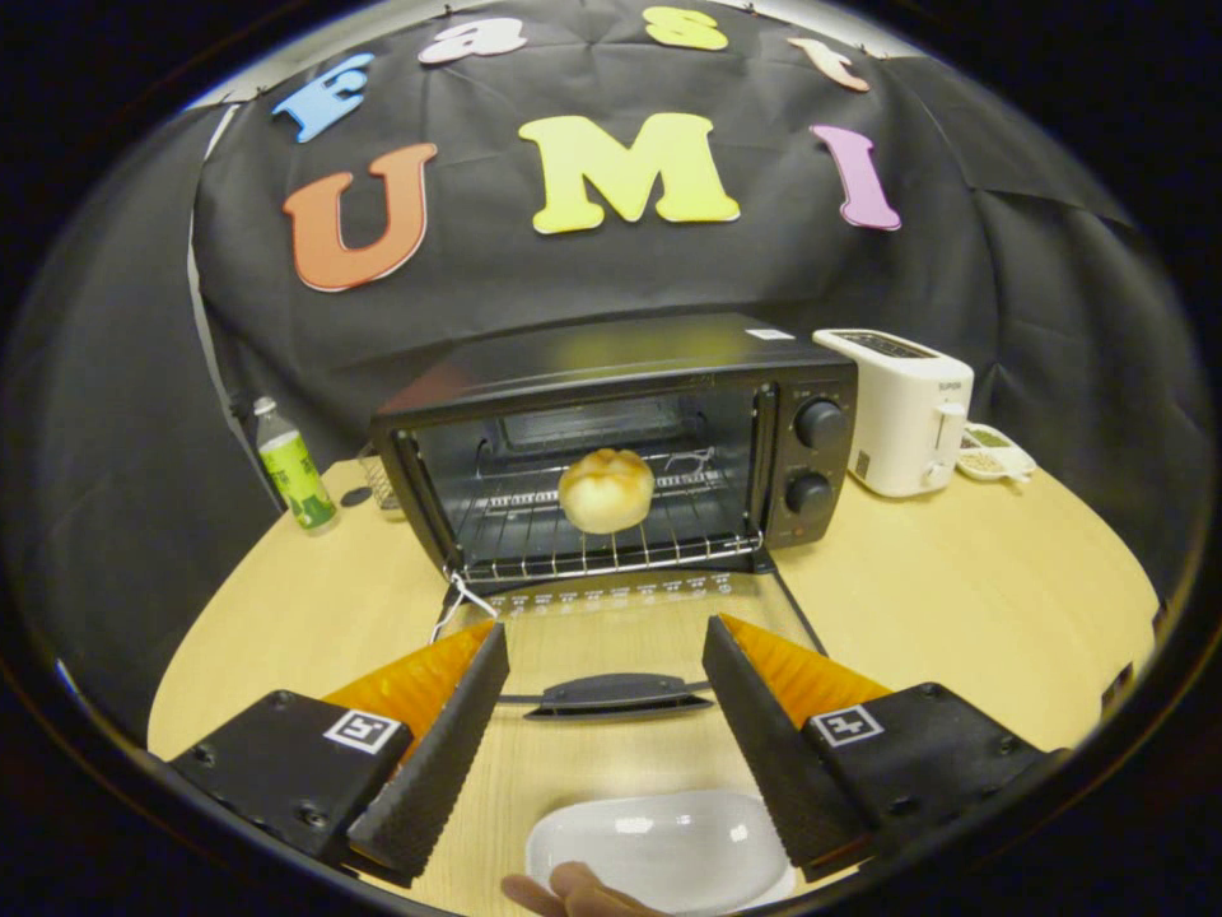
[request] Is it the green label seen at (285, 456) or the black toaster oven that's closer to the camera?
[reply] black toaster oven
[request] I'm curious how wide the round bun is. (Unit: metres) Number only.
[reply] 0.067
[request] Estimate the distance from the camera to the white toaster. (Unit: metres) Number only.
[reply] 0.302
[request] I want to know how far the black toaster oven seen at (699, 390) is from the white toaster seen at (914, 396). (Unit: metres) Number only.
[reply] 0.240
